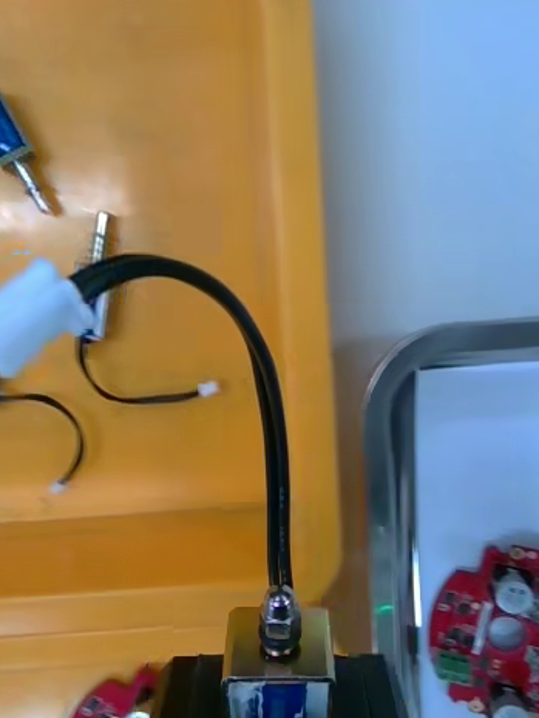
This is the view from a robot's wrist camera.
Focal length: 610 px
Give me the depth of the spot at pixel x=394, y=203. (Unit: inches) 10.5
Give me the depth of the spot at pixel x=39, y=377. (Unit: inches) 10.7
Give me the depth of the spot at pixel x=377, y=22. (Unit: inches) 10.2
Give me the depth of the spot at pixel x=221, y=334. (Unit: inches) 10.7
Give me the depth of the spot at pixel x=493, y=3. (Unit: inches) 10.2
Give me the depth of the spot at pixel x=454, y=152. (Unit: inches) 10.5
